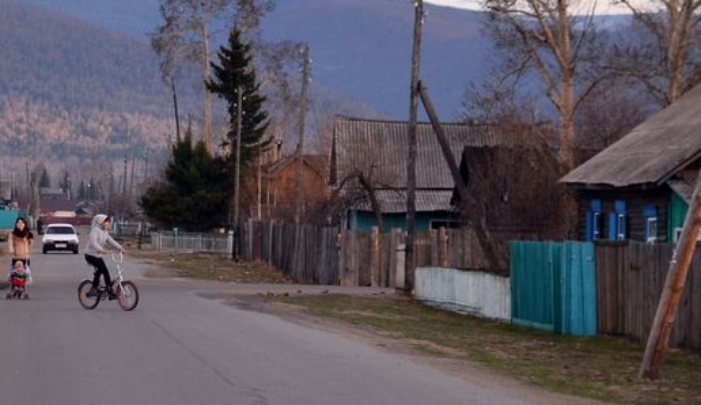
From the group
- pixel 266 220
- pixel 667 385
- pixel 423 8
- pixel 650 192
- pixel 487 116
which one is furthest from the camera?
pixel 266 220

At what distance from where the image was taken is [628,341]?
27917 millimetres

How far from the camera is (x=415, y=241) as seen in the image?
156 feet

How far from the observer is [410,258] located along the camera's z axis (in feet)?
153

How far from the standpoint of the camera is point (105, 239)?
105ft

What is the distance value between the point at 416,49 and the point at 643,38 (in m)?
12.5

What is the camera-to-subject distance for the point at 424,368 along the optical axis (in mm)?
20854

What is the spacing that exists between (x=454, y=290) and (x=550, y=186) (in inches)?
593

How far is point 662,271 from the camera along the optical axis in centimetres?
2640

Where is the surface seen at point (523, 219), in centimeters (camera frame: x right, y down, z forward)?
(557, 53, 5383)

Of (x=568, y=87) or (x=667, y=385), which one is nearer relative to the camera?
(x=667, y=385)

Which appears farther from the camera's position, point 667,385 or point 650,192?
point 650,192

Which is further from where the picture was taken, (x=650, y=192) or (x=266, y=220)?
(x=266, y=220)

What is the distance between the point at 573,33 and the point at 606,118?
14.1 metres

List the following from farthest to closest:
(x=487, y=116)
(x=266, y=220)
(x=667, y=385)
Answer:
(x=266, y=220)
(x=487, y=116)
(x=667, y=385)

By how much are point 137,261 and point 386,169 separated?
12.6m

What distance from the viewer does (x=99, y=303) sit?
3395 centimetres

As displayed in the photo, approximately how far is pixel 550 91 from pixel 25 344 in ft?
100

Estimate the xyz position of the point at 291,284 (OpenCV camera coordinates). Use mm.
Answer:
(-1884, 2597, 52257)

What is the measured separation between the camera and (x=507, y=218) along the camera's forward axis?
2144 inches

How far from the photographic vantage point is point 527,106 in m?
63.0

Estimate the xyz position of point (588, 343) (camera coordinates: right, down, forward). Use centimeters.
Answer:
(399, 235, 2819)

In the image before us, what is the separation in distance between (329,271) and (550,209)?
738cm
